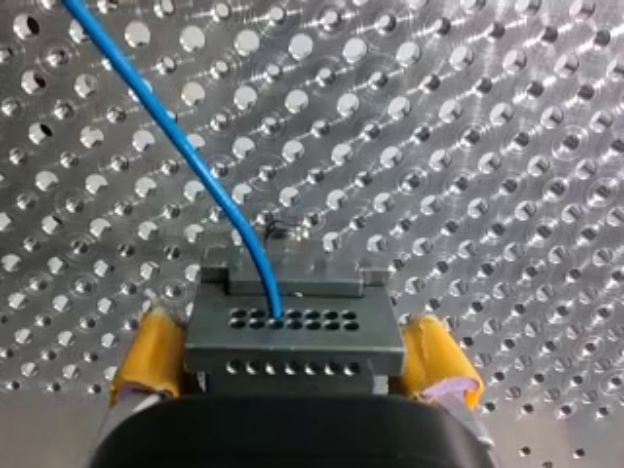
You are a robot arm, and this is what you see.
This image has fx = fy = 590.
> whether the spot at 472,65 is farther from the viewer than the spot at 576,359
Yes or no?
no
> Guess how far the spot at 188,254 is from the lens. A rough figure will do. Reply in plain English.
The camera is 0.26 metres from the spot at 188,254.
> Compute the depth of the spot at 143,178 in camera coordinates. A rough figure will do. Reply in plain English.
The spot at 143,178 sits about 0.24 metres away.
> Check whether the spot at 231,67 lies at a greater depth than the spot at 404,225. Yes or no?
no
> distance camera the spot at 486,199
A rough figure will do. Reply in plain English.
Maybe 0.25 metres.
